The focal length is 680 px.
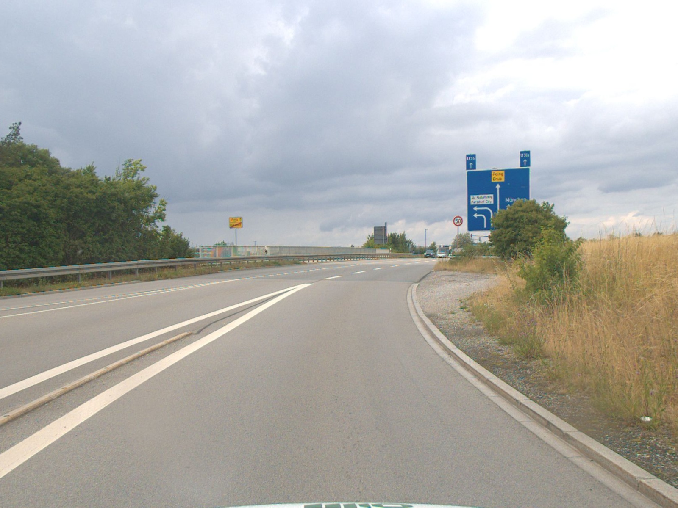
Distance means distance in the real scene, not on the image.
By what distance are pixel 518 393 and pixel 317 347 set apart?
4508 millimetres

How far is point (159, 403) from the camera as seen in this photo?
6.97 metres

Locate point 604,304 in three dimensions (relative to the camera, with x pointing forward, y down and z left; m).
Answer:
(11.38, 0.79, -4.36)

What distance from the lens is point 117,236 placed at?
35.3m

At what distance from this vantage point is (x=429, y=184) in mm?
41411

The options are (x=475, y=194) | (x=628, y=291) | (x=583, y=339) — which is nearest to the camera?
(x=583, y=339)

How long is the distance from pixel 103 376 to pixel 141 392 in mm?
983

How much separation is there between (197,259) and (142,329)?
3141 cm

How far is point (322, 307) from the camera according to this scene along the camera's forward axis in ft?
60.1

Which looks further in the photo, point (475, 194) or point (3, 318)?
point (475, 194)

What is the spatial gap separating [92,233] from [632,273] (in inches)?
1099

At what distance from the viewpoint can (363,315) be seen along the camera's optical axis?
16362mm

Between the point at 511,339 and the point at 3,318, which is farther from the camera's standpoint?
the point at 3,318

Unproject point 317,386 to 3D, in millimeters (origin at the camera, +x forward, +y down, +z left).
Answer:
(7938, 1464, 253)

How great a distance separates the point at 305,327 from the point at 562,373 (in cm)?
700

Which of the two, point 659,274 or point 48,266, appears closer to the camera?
point 659,274

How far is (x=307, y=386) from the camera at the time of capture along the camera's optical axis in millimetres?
7900

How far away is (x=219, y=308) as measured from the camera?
17904 millimetres

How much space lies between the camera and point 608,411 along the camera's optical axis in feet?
19.8

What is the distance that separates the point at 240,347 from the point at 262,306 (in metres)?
7.14

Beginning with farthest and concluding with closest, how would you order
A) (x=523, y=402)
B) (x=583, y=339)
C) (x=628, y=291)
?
(x=628, y=291), (x=583, y=339), (x=523, y=402)

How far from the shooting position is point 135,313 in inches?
660

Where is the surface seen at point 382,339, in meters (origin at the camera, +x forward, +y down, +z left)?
(12.26, 1.45, -0.78)
